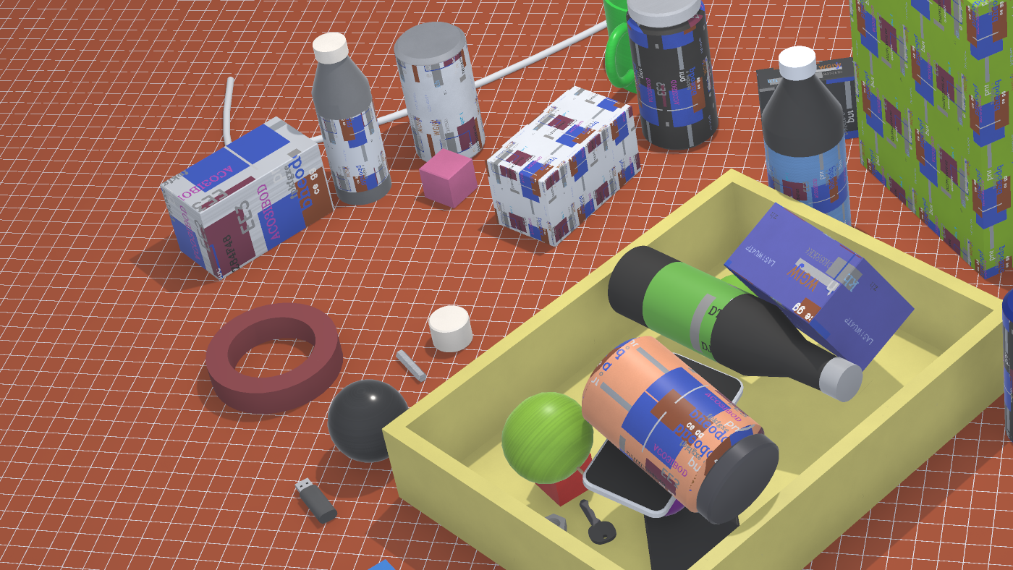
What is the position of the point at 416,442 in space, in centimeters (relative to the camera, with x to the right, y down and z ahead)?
(-6.9, 12.1, 183.9)

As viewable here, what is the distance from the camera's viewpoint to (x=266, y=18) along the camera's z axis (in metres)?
2.468

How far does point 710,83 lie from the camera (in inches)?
85.22

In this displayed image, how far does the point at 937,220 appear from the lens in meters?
2.035

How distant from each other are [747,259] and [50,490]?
601 mm

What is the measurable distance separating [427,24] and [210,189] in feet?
0.832

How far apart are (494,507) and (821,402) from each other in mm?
298

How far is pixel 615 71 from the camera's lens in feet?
7.278

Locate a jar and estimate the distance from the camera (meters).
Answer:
(679, 429), 1.731 meters

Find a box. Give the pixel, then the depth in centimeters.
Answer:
(247, 197), 212.7 centimeters

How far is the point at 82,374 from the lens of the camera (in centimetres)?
207.8

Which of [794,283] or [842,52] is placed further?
[842,52]

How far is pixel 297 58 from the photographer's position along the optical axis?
94.57 inches

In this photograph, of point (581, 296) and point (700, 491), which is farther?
point (581, 296)

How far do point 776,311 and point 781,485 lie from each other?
5.28 inches

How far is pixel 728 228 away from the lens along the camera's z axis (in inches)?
80.59

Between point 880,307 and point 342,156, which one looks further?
point 342,156

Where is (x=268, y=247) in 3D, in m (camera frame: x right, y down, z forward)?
(-0.215, -0.034, 2.168)

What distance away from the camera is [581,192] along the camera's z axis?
6.941ft
